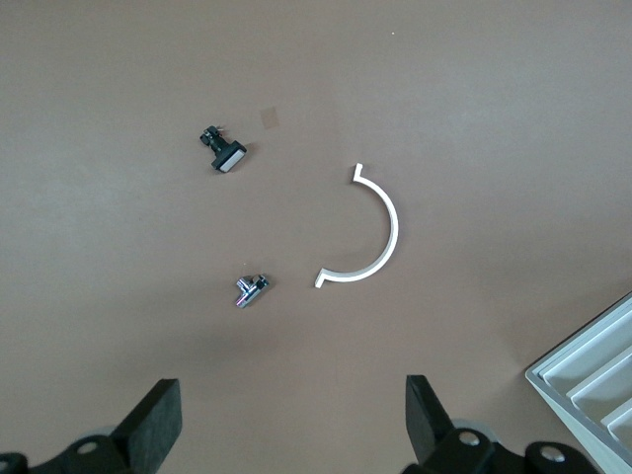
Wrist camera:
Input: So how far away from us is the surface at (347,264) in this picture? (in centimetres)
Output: From the viewpoint of this photo, the surface at (347,264) is 59.1 cm away.
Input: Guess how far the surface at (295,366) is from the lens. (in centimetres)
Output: Seen from the camera, the surface at (295,366) lies at a depth of 61.4 cm.
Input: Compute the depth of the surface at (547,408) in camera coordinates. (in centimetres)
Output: The surface at (547,408) lies at roughly 61.7 cm from the camera.
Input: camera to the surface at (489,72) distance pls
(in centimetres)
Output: From the lens, the surface at (489,72) is about 55.1 cm away.
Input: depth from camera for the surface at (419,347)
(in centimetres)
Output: Measured from the camera, the surface at (419,347) is 60.7 cm away.
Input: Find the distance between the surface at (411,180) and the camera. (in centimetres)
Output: The camera depth at the surface at (411,180) is 57.3 cm.
